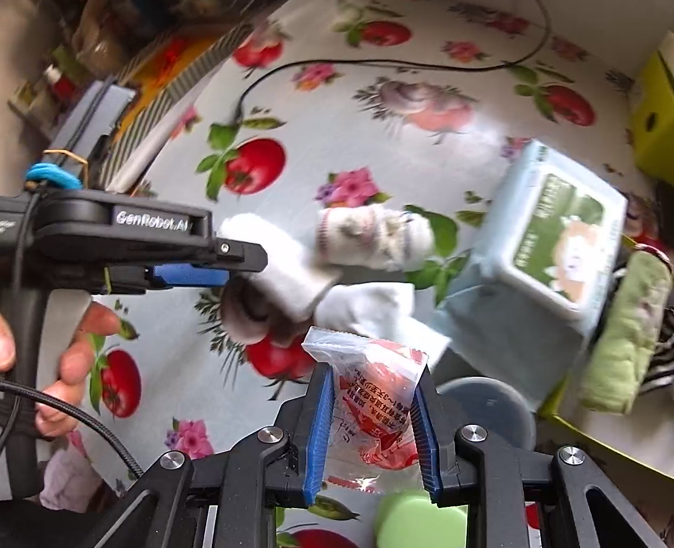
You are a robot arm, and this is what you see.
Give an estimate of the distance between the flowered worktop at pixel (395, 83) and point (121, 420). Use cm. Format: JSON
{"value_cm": 44.4}
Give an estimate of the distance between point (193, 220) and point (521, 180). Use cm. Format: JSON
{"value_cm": 19.6}
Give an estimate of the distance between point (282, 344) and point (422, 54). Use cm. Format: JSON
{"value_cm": 35.4}
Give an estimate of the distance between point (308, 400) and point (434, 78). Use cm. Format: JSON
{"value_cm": 34.6}
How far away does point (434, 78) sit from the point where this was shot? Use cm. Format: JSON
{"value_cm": 30.1}
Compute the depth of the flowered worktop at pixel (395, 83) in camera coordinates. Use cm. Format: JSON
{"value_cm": 30.6}
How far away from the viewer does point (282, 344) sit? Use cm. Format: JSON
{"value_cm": 24.2}
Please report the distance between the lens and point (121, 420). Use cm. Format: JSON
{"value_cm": 24.9}
